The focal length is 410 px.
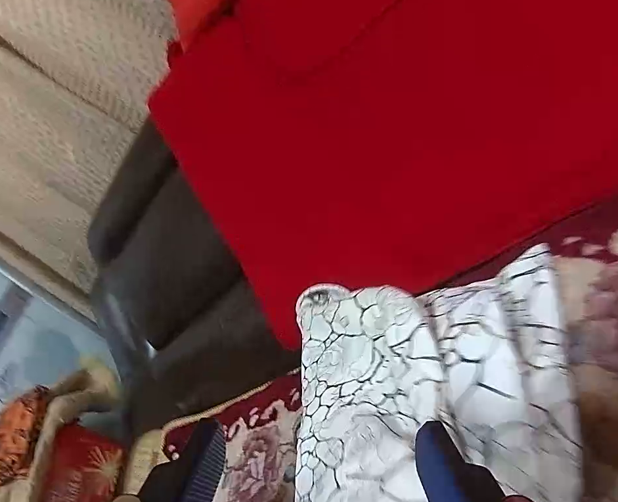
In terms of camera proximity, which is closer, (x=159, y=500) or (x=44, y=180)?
(x=159, y=500)

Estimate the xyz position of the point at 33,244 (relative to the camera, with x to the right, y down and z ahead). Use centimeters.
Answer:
(-78.0, -4.9, 96.2)

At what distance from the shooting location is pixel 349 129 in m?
0.49

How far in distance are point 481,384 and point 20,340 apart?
127.2 cm

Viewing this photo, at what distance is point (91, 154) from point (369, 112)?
69.1 cm

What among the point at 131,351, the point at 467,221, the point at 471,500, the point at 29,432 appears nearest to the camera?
the point at 471,500

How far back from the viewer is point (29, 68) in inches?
27.63

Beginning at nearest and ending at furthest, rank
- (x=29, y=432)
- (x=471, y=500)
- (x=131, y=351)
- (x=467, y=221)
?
(x=471, y=500) < (x=467, y=221) < (x=29, y=432) < (x=131, y=351)

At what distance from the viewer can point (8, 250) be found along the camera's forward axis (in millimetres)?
951

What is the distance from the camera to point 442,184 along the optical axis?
447 mm

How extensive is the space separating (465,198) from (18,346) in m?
1.25

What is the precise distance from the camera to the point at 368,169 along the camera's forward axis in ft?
1.60

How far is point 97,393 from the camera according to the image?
33.96 inches

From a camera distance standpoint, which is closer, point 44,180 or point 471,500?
point 471,500

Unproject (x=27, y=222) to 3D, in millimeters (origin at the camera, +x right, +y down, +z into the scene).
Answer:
(-769, -108, 916)

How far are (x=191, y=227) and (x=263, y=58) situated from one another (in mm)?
341

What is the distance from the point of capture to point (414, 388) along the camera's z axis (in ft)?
0.90

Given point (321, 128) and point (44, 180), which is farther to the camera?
point (44, 180)

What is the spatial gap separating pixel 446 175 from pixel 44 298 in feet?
3.84

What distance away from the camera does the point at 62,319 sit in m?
1.12

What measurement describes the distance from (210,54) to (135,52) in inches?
11.16

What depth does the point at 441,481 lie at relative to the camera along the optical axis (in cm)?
8.5

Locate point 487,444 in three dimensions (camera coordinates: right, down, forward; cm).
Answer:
(11.2, 11.6, 21.2)
